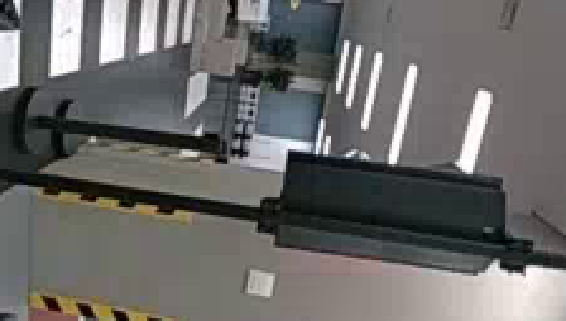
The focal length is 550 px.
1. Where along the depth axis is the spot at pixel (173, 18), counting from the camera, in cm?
533.1
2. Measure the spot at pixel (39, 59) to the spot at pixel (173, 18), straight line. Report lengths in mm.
3055
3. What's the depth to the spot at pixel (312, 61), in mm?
12767
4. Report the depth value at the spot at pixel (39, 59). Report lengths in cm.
242.0
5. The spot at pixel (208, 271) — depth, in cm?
263.7
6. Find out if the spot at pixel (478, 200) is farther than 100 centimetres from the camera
yes
